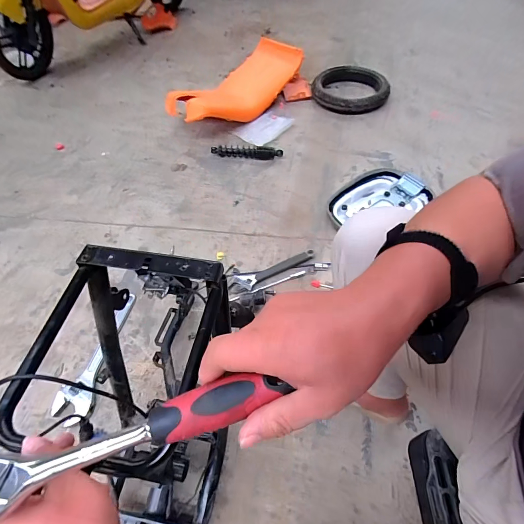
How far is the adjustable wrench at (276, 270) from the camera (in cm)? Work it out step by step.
Edge pixels: (228, 283), (313, 257)
Physical size across the view ≈ 27.2 cm
Size in the image = √((313 − 228)² + (283 − 257)²) = 89 px
Focal length ≈ 310 px
Distance from the camera = focal length × physical size ÷ size in the image = 310 × 27.2 ÷ 89 = 94.7 cm
